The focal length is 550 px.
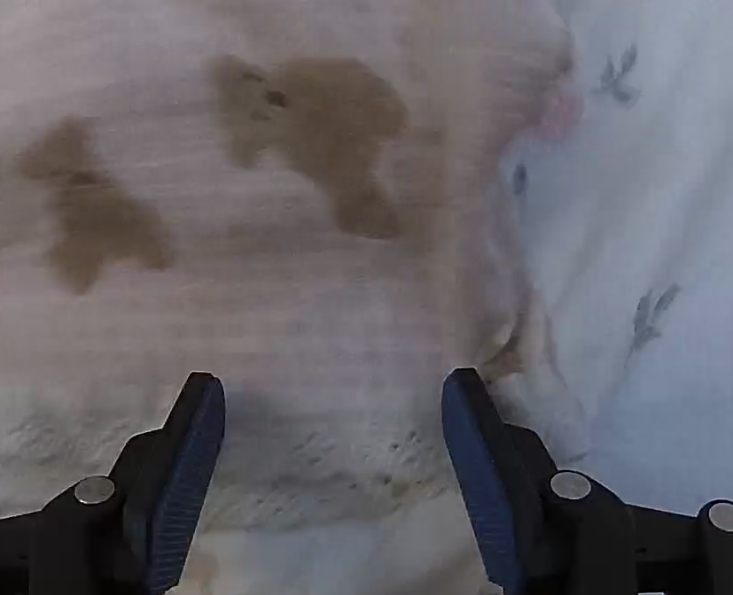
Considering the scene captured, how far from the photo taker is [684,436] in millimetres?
131

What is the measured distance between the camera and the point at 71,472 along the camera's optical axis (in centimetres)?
12.1

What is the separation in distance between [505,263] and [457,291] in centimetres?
1.3

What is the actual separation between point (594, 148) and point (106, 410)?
0.136 meters

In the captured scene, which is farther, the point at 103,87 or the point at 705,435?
the point at 705,435

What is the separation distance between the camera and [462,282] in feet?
0.393

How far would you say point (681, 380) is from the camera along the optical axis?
0.422 ft

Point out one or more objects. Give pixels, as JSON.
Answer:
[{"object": "lace hem", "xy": [280, 463]}]

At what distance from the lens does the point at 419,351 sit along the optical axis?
122 mm

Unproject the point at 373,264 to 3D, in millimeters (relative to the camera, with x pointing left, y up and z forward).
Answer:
(-2, 7, 119)

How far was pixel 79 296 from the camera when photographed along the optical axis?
0.392 ft

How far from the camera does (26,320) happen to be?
0.120m

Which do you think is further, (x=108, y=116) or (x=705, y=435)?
(x=705, y=435)

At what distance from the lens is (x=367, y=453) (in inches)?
4.92

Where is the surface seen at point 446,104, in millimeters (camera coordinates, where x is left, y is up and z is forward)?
(-18, 41, 112)

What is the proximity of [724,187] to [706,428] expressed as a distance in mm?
66

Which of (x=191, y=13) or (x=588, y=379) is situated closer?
(x=191, y=13)

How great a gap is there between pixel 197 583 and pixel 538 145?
14.3 cm
